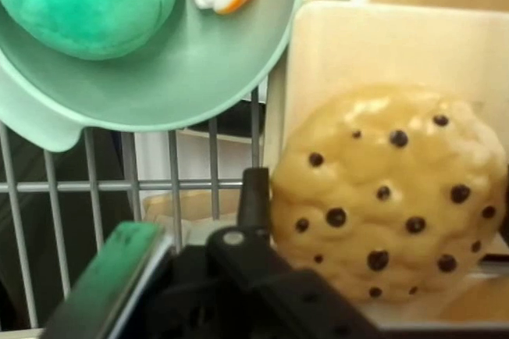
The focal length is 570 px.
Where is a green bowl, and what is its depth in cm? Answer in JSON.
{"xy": [162, 88], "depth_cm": 24.1}
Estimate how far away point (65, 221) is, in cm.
29.5
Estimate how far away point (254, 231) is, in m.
0.125
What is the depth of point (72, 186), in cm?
27.9
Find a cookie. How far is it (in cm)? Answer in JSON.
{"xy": [392, 170], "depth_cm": 15.2}
